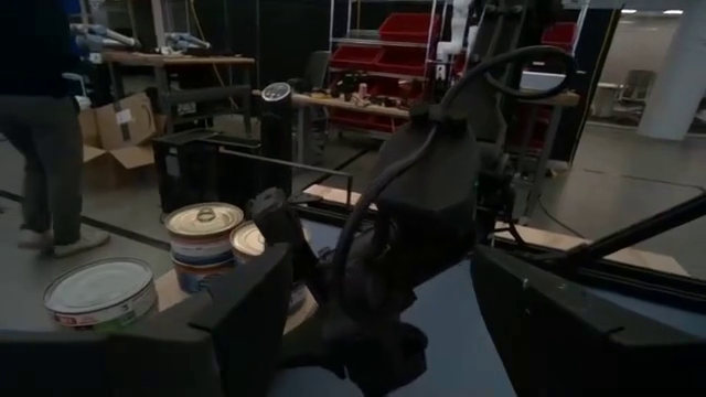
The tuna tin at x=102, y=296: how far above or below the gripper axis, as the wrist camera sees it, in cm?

Down by 12.9 centimeters

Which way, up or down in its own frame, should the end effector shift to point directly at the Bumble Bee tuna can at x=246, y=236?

Down

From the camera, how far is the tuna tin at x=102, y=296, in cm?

31.2 centimeters

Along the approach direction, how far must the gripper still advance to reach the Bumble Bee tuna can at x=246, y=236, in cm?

25.3 centimeters

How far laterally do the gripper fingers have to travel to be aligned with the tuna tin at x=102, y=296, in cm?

Left by 23.4 centimeters

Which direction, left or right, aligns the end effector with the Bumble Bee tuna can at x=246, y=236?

Left

